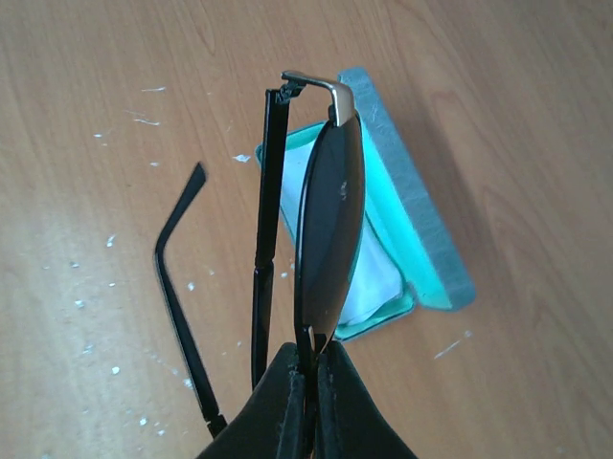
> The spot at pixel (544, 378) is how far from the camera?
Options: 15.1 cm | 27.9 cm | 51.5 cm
27.9 cm
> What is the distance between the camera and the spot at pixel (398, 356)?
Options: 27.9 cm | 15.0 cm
27.9 cm
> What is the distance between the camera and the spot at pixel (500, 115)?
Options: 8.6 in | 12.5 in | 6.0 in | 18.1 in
12.5 in
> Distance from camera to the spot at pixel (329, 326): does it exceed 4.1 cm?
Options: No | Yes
Yes
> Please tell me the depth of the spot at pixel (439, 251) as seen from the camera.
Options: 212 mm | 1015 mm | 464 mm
212 mm
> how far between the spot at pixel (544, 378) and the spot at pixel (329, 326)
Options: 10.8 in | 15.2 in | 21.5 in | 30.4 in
10.8 in
